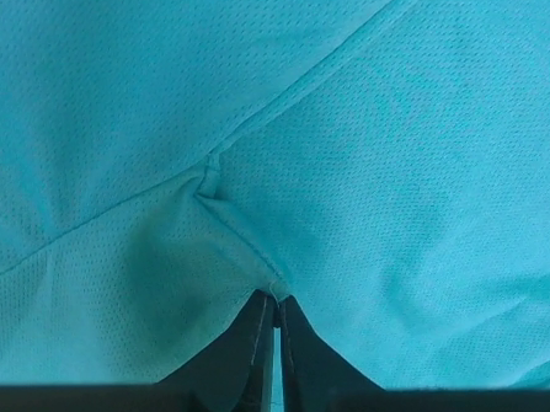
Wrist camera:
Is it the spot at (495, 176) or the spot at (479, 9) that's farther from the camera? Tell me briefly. The spot at (495, 176).
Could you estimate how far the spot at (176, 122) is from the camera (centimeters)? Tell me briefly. Around 12.0 centimeters.
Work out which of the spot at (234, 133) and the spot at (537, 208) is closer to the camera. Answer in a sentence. The spot at (234, 133) is the nearer one.
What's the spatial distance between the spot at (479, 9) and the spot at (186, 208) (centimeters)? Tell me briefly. 8.9 centimeters or so.
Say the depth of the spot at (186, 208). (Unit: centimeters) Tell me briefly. About 13.3 centimeters from the camera.
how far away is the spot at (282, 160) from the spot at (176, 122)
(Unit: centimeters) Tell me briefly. Roughly 3.0 centimeters.
